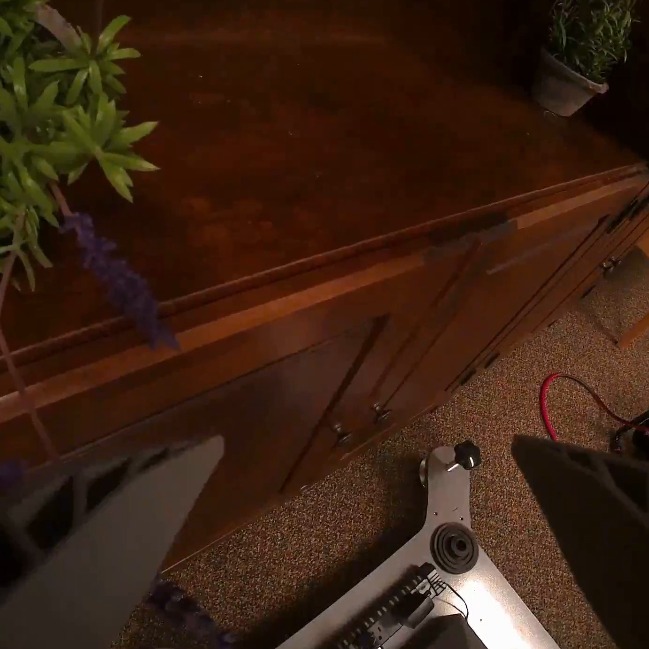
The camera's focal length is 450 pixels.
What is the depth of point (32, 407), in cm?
17.2
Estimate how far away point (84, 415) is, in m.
0.21
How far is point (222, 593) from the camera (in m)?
0.77
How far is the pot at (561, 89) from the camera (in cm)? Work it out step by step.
Actual span ≈ 5.3 cm
Edge pixels: (549, 110), (572, 70)
Span in the image = √((572 - 549)² + (110 - 70)²) = 46 px
Distance from the camera = focal length · actual span / span in the image = 450 · 5.3 / 46 = 51.8 cm
